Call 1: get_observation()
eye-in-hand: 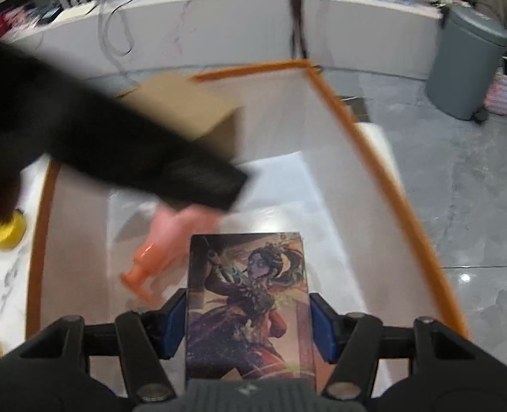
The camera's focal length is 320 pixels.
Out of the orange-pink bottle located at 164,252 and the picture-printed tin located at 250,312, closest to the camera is the picture-printed tin.
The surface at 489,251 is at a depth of 708mm.
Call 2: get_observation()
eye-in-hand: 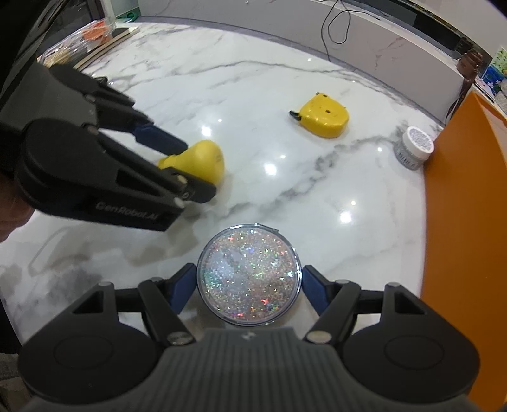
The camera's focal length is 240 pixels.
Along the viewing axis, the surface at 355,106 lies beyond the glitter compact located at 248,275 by 137mm.
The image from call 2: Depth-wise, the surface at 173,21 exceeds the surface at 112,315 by 1288mm.
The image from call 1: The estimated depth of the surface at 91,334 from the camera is 81mm.
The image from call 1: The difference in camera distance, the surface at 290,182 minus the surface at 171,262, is 64mm.
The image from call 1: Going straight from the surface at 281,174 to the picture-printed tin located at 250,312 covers 219mm.
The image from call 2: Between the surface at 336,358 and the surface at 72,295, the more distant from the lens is the surface at 72,295.
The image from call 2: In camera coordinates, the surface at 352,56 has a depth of 974mm.
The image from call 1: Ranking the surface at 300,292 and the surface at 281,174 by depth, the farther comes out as the surface at 281,174.
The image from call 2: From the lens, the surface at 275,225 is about 199mm away.
